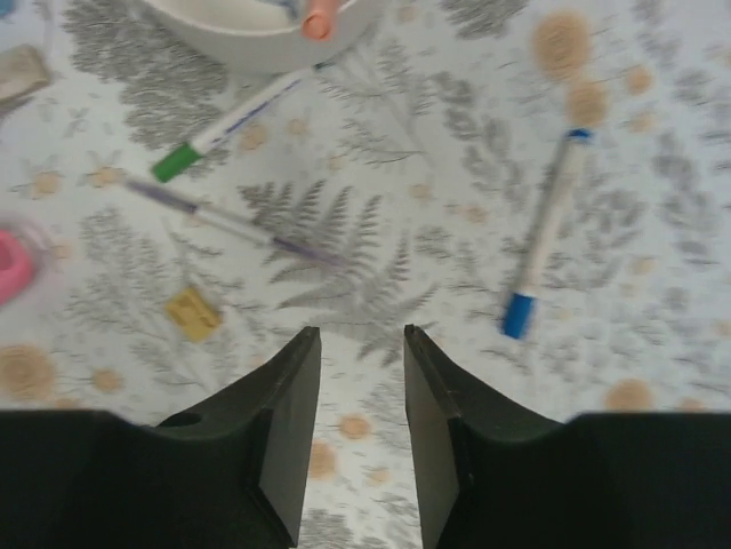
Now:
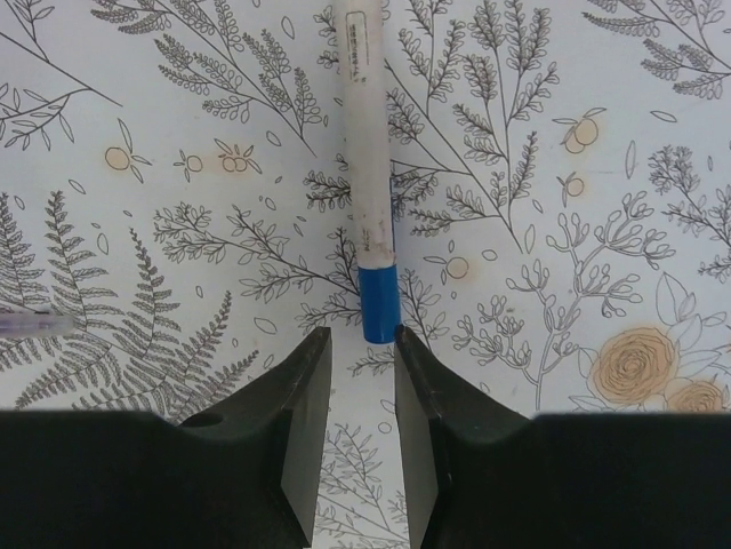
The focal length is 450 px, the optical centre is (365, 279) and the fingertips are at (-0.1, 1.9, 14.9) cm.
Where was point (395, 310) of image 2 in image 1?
[526, 324]
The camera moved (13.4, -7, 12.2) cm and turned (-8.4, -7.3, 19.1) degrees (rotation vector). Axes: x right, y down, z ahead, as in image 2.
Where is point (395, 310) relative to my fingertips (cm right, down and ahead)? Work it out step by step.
Match in image 1: (526, 324)
Lens distortion: small
Without the rotation = (526, 324) rotated by (8.4, 7.3, -19.1) degrees = (589, 191)
Shift in x = 589 - 395 = 194 px
Pixels from centre = 589 - 365 = 224 px
Depth = (focal length · move right - pixels from centre · move ahead) / shift = (450 · 13.4 - 224 · 12.2) / 194 = (6030 - 2732.8) / 194 = 3297.2 / 194 = 17.0 cm
Right of the camera = (x - centre x) · depth / focal length = (395 - 365) · 17.0 / 450 = 1.1 cm
Down from the camera = (y - centre y) · depth / focal length = (310 - 279) · 17.0 / 450 = 1.2 cm
From the fingertips = (right, down, depth) - fingertips = (1.1, 1.2, 17.0) - (-0.1, 1.9, 14.9) = (1.2, -0.7, 2.1) cm
Would the fingertips close on that exact spot? no
